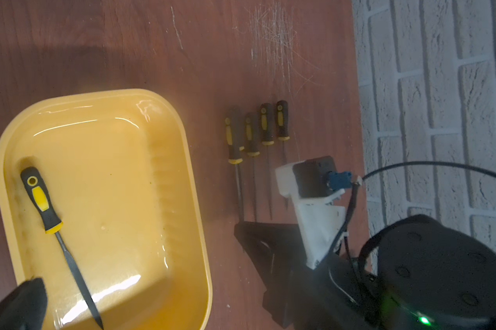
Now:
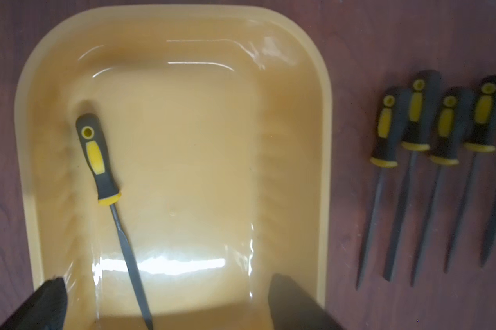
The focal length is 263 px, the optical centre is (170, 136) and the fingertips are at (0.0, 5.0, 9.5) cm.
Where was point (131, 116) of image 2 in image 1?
[62, 163]
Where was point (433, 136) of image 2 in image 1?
[245, 141]
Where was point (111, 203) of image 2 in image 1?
[56, 231]
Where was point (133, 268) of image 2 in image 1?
[80, 279]
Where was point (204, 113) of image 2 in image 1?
[114, 151]
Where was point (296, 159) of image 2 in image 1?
[176, 169]
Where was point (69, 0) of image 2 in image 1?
[1, 87]
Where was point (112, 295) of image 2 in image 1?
[65, 307]
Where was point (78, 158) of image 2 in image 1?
[24, 202]
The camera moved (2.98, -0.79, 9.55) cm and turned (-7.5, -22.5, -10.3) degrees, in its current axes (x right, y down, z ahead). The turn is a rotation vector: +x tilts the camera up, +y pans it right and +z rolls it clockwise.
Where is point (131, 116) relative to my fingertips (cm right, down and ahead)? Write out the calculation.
In image 1: (62, 163)
Lens distortion: small
Corrected for the turn = (62, 163) rotated by (7.5, 22.5, 10.3) degrees = (171, 118)
Parallax in x = 171 − 131 = 40 px
Pixels from centre = 171 − 170 = 1 px
Depth = (focal length × move right − pixels from centre × move ahead) ÷ parallax = (263 × 2.98 − 1 × 9.55) ÷ 40 = (783.74 − 9.55) ÷ 40 = 774.19 ÷ 40 = 19.4 cm
Right of the camera = (x − centre x) × depth ÷ focal length = (131 − 170) × 19.4 ÷ 263 = -2.9 cm
Down from the camera = (y − centre y) × depth ÷ focal length = (116 − 136) × 19.4 ÷ 263 = -1.5 cm
Offset = (right, down, depth) − fingertips = (-2.9, -1.5, 19.4) − (0.0, 5.0, 9.5) = (-2.9, -6.5, 9.9) cm
Is that point where the fingertips would close? no
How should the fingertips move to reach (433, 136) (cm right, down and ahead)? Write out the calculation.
In image 1: (245, 141)
Lens distortion: small
Corrected for the turn = (245, 141) rotated by (7.5, 22.5, 10.3) degrees = (379, 131)
Parallax in x = 379 − 433 = -54 px
Pixels from centre = 379 − 170 = 209 px
Depth = (focal length × move right − pixels from centre × move ahead) ÷ parallax = (263 × 2.98 − 209 × 9.55) ÷ (-54) = (783.74 − 1995.95) ÷ (-54) = -1212.21 ÷ (-54) = 22.4 cm
Right of the camera ≈ 22.6 cm
Down from the camera ≈ 0.0 cm
Offset = (right, down, depth) − fingertips = (22.6, 0.0, 22.4) − (0.0, 5.0, 9.5) = (22.6, -5.0, 12.9) cm
Is that point where the fingertips would close? no
